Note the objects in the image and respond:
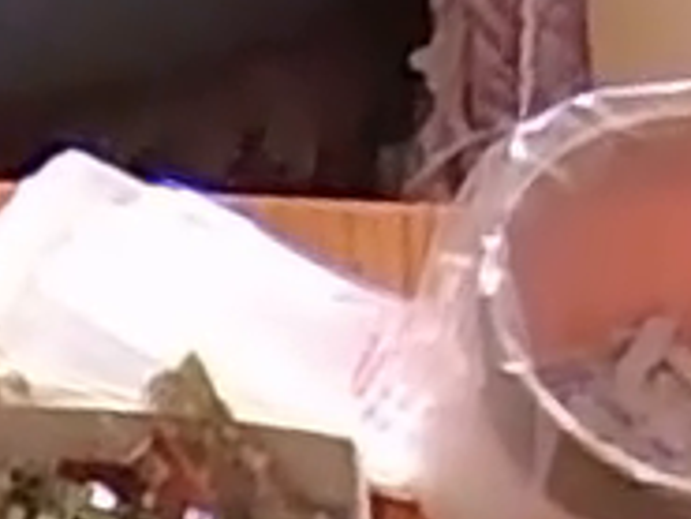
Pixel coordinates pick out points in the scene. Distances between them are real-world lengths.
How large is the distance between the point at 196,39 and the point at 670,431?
1.699 feet

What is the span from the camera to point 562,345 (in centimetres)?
56.5

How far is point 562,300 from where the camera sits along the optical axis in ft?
1.833

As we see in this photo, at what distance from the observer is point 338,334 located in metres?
0.572

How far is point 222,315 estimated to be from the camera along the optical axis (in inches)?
22.71

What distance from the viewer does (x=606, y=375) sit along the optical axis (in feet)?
1.802

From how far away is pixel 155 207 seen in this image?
23.30 inches

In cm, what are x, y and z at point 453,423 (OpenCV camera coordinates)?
(2.3, 3.5, 47.7)

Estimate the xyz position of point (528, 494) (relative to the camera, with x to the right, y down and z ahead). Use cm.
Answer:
(3.9, 5.0, 47.0)

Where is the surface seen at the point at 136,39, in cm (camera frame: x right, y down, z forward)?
(-9.3, -9.8, 99.7)

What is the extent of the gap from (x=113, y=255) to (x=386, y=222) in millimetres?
75

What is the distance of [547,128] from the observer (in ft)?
1.646

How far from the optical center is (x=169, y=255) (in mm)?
584

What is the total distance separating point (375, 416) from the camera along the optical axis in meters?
0.541

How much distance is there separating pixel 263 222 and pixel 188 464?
0.385 feet
